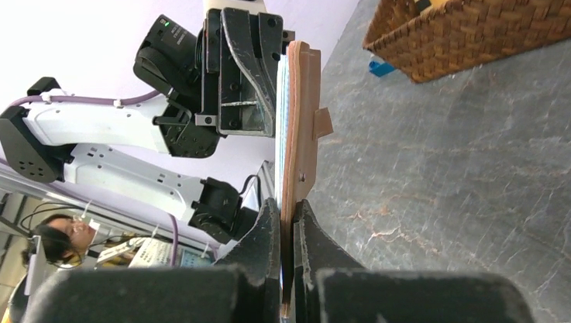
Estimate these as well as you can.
Question: From where this photo was taken, how far away is pixel x=388, y=132?
Answer: 40.0 cm

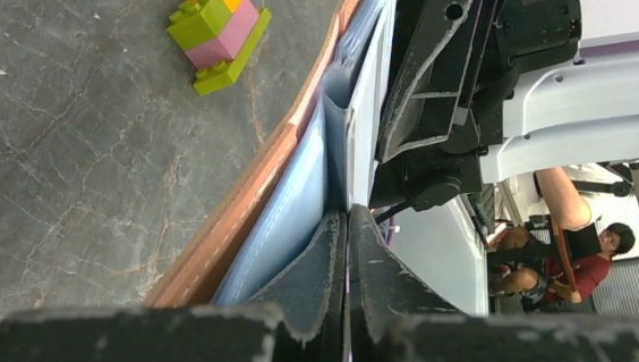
Question: From where this photo was taken, how far away is pixel x=437, y=115?
Answer: 23.2 cm

